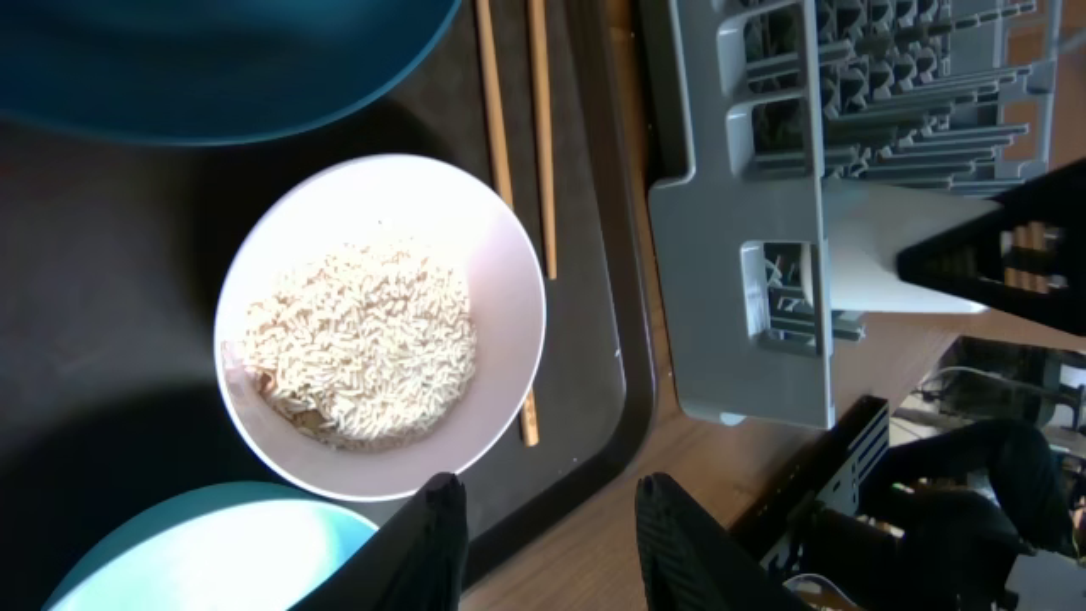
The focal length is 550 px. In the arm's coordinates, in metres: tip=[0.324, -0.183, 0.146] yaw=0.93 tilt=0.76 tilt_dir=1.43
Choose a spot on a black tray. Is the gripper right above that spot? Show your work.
Black tray: pixel (126, 218)
Where the gripper would land: (301, 360)
Gap right in the picture ≈ -0.048 m
Gap up in the picture ≈ 0.051 m
Picture right, in the arm's axes = (cos(yaw), sin(yaw)) = (cos(0.93), sin(0.93)) = (0.598, 0.802)
Picture up, in the arm's axes = (-sin(yaw), cos(yaw)) = (-0.802, 0.598)
Move = gap right × picture right + gap up × picture up = -0.048 × (0.598, 0.802) + 0.051 × (-0.802, 0.598) = (-0.070, -0.008) m
Target = tip + move = (0.324, -0.183) + (-0.070, -0.008) = (0.254, -0.191) m
Length of the move = √((-0.070)² + (-0.008)²) = 0.070 m
Lined up (within 0.02 m)? 0.070 ≥ 0.02, so no
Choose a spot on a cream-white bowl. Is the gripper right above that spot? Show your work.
Cream-white bowl: pixel (409, 196)
Where the gripper would land: (301, 360)
Gap right in the picture ≈ 0.037 m
Gap up in the picture ≈ 0.060 m
Picture right, in the arm's axes = (cos(yaw), sin(yaw)) = (cos(0.93), sin(0.93)) = (0.598, 0.802)
Picture up, in the arm's axes = (-sin(yaw), cos(yaw)) = (-0.802, 0.598)
Move = gap right × picture right + gap up × picture up = 0.037 × (0.598, 0.802) + 0.060 × (-0.802, 0.598) = (-0.026, 0.066) m
Target = tip + move = (0.324, -0.183) + (-0.026, 0.066) = (0.298, -0.117) m
Length of the move = √((-0.026)² + 0.066²) = 0.071 m
Lined up (within 0.02 m)? 0.071 ≥ 0.02, so no
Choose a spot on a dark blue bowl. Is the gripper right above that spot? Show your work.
Dark blue bowl: pixel (138, 70)
Where the gripper would land: (301, 360)
Gap right in the picture ≈ -0.042 m
Gap up in the picture ≈ 0.095 m
Picture right, in the arm's axes = (cos(yaw), sin(yaw)) = (cos(0.93), sin(0.93)) = (0.598, 0.802)
Picture up, in the arm's axes = (-sin(yaw), cos(yaw)) = (-0.802, 0.598)
Move = gap right × picture right + gap up × picture up = -0.042 × (0.598, 0.802) + 0.095 × (-0.802, 0.598) = (-0.101, 0.023) m
Target = tip + move = (0.324, -0.183) + (-0.101, 0.023) = (0.223, -0.160) m
Length of the move = √((-0.101)² + 0.023²) = 0.104 m
Lined up (within 0.02 m)? 0.104 ≥ 0.02, so no
